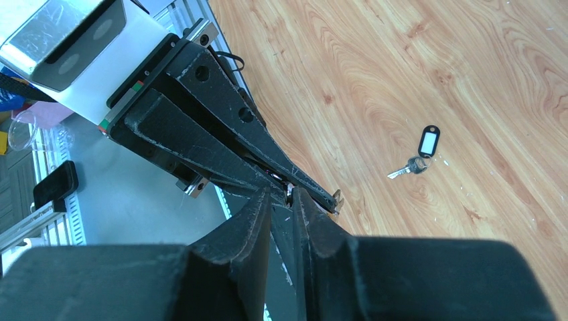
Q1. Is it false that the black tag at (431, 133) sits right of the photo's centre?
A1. no

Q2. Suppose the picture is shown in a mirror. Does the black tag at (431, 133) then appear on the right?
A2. no

